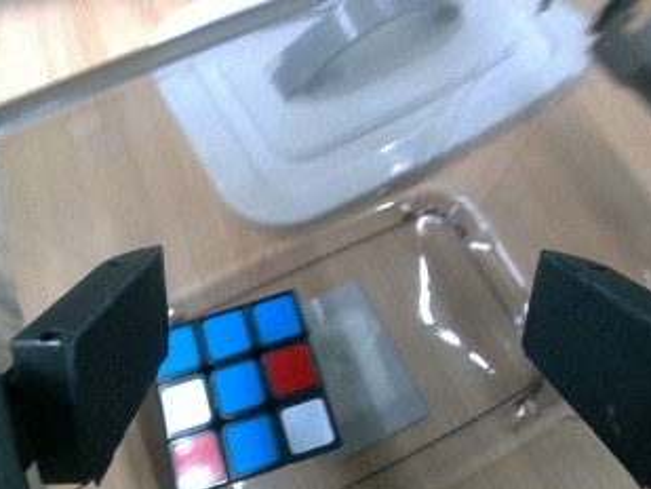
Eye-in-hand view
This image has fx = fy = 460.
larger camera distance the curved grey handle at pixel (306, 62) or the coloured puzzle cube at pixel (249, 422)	The curved grey handle
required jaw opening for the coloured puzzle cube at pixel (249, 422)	5 cm
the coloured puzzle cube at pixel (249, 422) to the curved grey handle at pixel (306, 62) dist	22 cm
